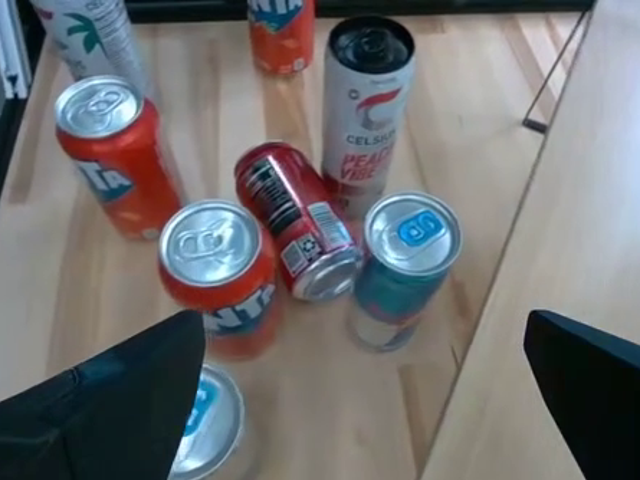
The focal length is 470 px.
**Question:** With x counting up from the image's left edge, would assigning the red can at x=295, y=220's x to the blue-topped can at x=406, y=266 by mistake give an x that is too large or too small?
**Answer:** too small

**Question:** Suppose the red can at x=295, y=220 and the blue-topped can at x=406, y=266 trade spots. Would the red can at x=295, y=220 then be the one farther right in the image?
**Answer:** yes

